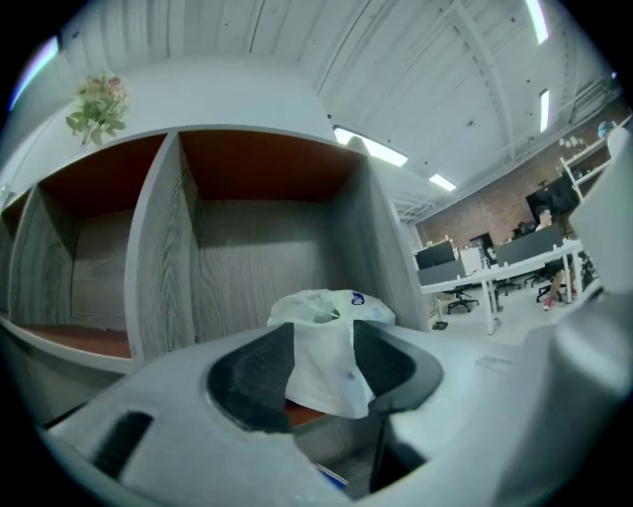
**Question:** What's nearer the camera in this picture, point (436,326) or point (300,137)?
**Answer:** point (300,137)

**Question:** depth of point (394,210)
Measure in centimetres. Number only.
**Answer:** 17.7

**Question:** Range to point (267,217)? Measure in centimetres. Number only.
**Answer:** 24.0

**Question:** Camera-to-point (369,134) range? Measure in centimetres. Number only.
**Answer:** 162.5

**Question:** Estimate depth: point (407,346). Measure in centimetres. Number only.
**Answer:** 6.4

